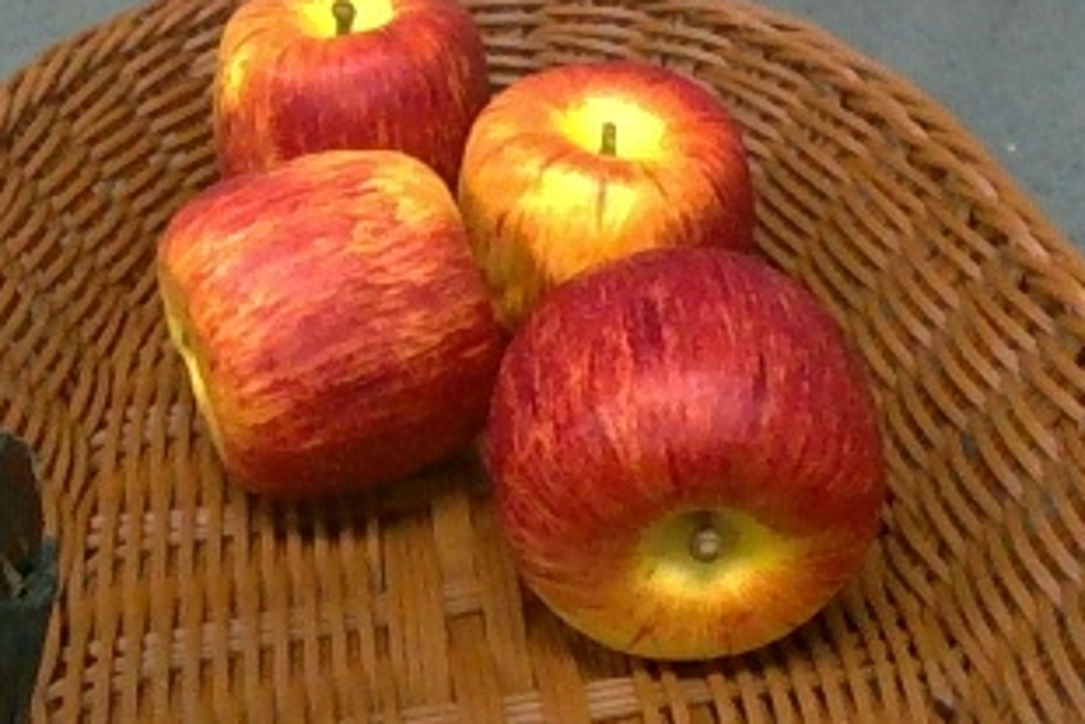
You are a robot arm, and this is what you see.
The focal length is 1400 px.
Is one of the apples small enough across to fit a 9 centimetres opening? Answer yes or no. Answer: Yes
